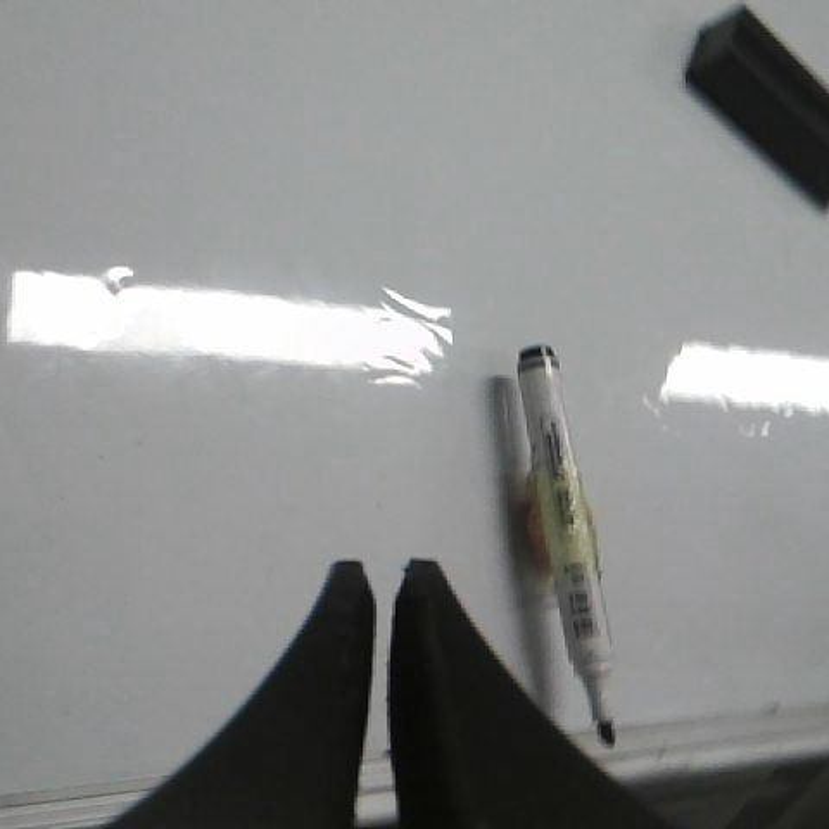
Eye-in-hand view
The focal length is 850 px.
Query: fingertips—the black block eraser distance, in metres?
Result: 0.434
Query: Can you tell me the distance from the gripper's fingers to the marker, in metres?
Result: 0.191
